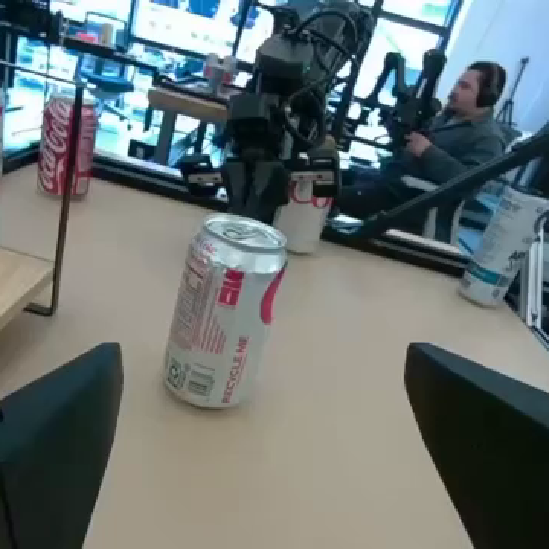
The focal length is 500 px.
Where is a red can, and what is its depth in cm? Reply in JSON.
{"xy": [57, 147], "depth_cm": 60.9}
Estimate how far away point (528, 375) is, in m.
0.51
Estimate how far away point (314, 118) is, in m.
0.60
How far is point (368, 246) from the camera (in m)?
0.75
